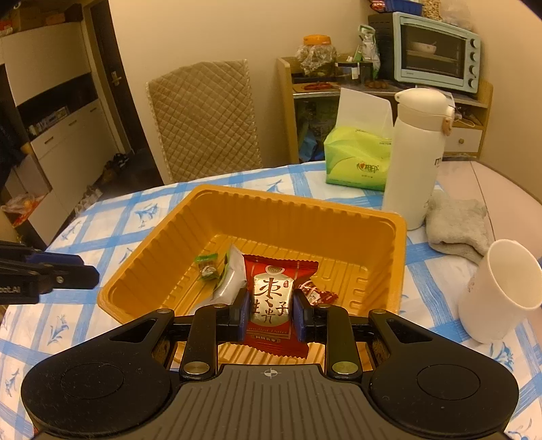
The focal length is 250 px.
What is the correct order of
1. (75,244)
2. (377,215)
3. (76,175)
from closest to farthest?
(377,215) < (75,244) < (76,175)

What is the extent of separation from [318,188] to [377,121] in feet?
0.489

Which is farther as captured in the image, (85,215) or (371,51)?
(371,51)

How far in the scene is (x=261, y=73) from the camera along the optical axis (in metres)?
0.994

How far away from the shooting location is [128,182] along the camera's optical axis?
2.235 m

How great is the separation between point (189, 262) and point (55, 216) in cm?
221.0

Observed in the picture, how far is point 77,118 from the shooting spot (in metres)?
1.795

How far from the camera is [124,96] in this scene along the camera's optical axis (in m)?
2.313

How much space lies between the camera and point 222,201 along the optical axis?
1.083ft

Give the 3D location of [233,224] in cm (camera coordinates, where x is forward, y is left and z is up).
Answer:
(34.1, 5.1, 1.3)

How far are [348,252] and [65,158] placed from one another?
2562mm

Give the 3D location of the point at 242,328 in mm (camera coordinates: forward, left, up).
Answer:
(92, 11, -36)

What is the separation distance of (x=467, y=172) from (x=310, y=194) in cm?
36.7

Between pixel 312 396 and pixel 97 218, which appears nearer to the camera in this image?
pixel 312 396

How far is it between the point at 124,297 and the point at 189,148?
0.911 m

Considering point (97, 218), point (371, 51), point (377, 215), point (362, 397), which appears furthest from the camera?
point (371, 51)

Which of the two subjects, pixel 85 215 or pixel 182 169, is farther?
pixel 182 169

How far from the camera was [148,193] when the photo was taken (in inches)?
18.95

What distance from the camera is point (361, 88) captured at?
2.460 ft

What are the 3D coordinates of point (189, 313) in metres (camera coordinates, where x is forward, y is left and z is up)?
(0.266, 0.092, -0.090)

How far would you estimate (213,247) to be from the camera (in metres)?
0.342

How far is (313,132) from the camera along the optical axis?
1054 mm

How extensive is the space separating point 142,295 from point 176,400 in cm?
25.2
